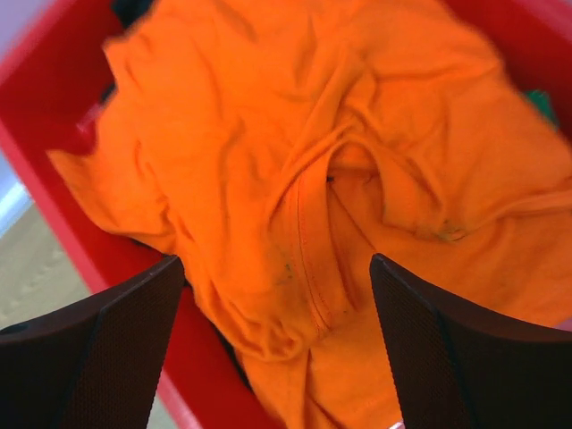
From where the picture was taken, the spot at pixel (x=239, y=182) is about 20.5 cm away.
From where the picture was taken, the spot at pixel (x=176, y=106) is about 22.5 cm away.
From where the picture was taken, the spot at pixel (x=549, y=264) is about 18.9 cm away.
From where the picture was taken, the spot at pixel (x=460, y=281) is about 19.2 cm away.
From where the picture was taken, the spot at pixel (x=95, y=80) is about 29.2 cm away.
